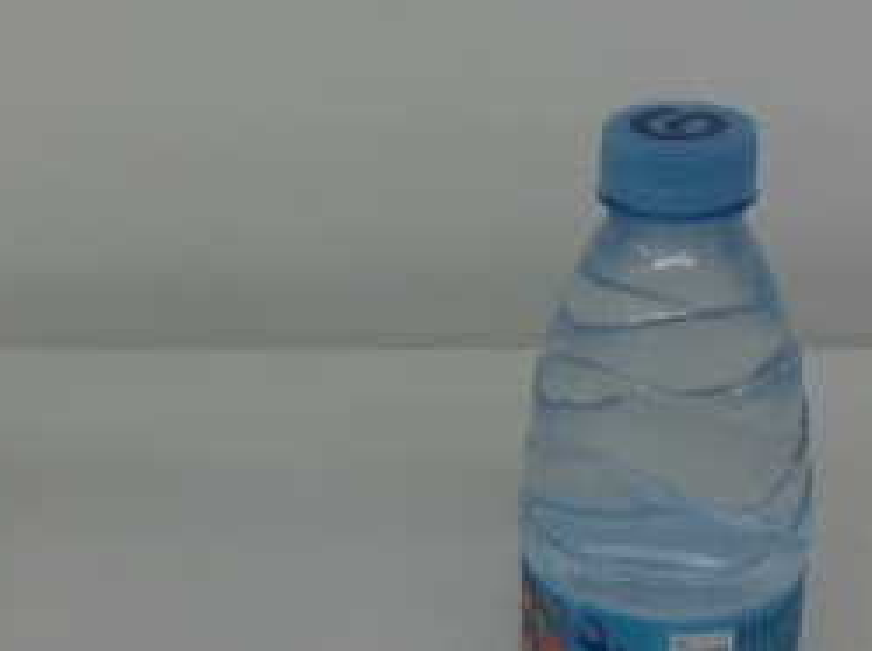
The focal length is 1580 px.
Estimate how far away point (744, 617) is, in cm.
34.2
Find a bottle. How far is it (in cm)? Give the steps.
Position in the image: (667, 453)
Opposite edges: (527, 462), (807, 462)
Apparent size = 807 − 527 = 280 px
True size ≈ 6.0 cm
Distance from the camera = focal length × true size ÷ apparent size = 1580 × 6.0 ÷ 280 = 33.9 cm
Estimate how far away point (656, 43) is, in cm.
61.1
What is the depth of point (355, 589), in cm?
47.1
